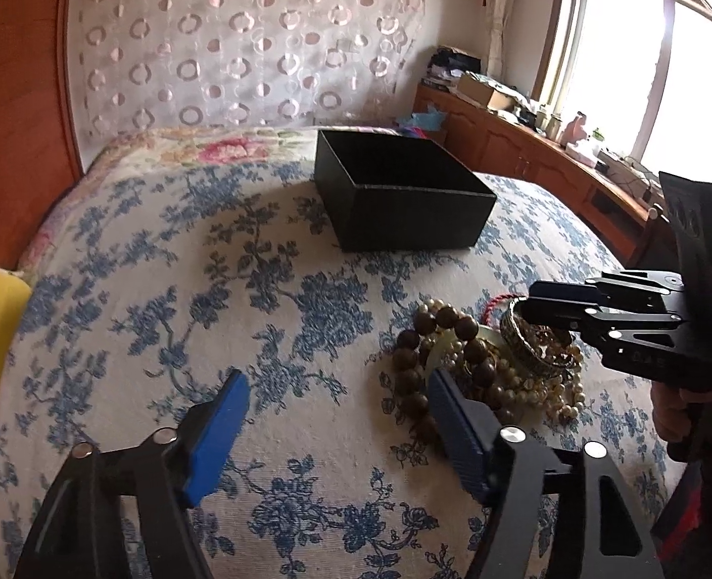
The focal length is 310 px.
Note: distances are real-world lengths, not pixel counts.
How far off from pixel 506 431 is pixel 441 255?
0.650 ft

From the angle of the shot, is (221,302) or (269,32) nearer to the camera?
(221,302)

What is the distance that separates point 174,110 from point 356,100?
4.038 feet

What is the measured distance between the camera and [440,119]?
1751 millimetres

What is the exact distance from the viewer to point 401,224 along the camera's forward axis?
22.6 centimetres

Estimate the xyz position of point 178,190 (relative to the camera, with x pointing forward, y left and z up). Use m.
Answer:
(0.268, 0.179, 0.102)

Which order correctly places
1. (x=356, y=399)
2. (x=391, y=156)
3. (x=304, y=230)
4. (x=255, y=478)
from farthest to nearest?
(x=391, y=156)
(x=304, y=230)
(x=356, y=399)
(x=255, y=478)

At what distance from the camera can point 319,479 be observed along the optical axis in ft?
0.401

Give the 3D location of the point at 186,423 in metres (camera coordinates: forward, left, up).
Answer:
(0.074, 0.048, -0.039)

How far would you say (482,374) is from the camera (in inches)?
5.95

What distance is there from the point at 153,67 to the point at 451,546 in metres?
2.250

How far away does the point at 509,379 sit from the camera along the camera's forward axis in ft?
0.508

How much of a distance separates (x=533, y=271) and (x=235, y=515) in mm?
304

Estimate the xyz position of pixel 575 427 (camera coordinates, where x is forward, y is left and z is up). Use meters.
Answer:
(0.157, -0.151, -0.092)

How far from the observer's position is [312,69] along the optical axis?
1.654 metres

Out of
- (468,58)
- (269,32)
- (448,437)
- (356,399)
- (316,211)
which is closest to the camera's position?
(448,437)

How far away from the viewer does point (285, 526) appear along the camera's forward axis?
0.339 feet

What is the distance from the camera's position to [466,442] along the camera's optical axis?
7.5 cm

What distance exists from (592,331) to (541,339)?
0.126ft

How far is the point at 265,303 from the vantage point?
0.189 meters

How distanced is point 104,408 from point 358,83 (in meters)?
2.243

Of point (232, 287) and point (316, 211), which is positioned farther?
point (316, 211)

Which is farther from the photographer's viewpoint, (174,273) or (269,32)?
(269,32)
